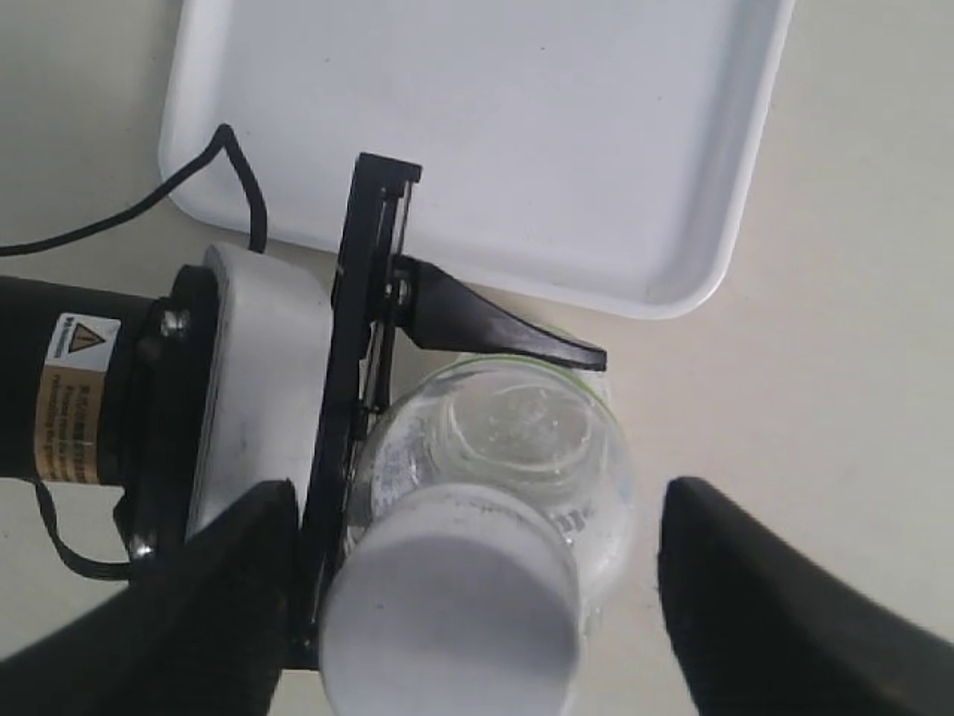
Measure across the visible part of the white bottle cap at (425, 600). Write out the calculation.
Actual size ~ 3.7 cm
Edges: (328, 600), (579, 600)
Size in the image = 579 - 328 = 251 px
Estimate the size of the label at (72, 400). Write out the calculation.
Actual size ~ 4.5 cm
Edges: (61, 480), (85, 316)
Size in the image = sqrt((85 - 61)**2 + (480 - 316)**2) = 166 px
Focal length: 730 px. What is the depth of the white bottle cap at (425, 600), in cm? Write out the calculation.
Distance from the camera = focal length * actual size / size in the image = 730 * 3.7 / 251 = 10.8 cm
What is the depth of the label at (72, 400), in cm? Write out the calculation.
Distance from the camera = focal length * actual size / size in the image = 730 * 4.5 / 166 = 19.8 cm
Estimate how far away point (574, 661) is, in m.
0.107
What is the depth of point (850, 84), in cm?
31.0
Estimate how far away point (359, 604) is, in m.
0.110
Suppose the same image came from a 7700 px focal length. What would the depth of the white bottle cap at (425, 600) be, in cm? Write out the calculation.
Distance from the camera = focal length * actual size / size in the image = 7700 * 3.7 / 251 = 113.5 cm
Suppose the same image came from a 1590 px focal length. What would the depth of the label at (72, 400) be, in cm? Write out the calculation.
Distance from the camera = focal length * actual size / size in the image = 1590 * 4.5 / 166 = 43.1 cm
